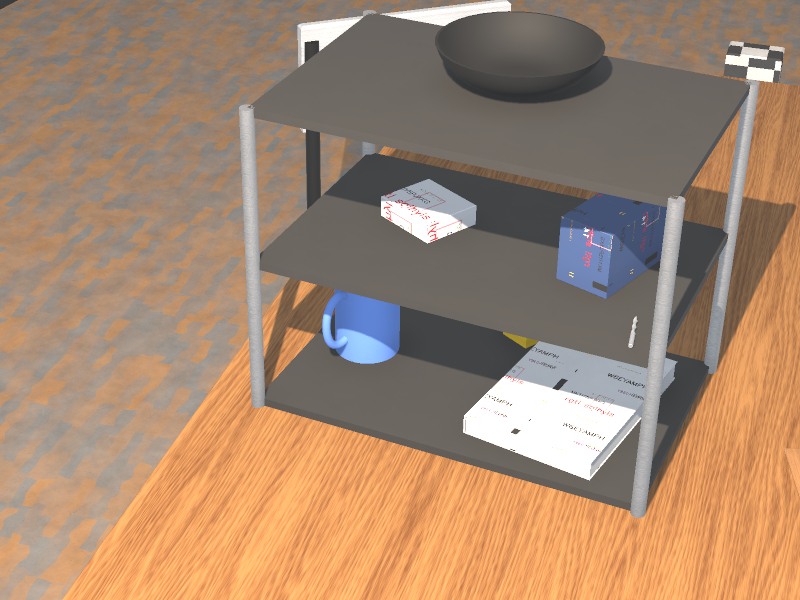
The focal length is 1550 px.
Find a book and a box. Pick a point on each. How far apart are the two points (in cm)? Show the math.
Book: pixel (563, 407), depth ≈ 177.7 cm
Box: pixel (609, 243), depth ≈ 163.5 cm
Offset in the image plane ≈ 18.6 cm
Depth offset = 177.7 - 163.5 = 14.2 cm
Total distance = √(offset in the image plane² + depth offset²) = √(18.6² + 14.2²) = 23.4 cm
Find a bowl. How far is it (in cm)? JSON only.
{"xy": [519, 52], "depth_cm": 174.0}
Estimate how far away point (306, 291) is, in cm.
205.0
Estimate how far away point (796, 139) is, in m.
2.465
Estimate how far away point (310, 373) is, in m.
1.870
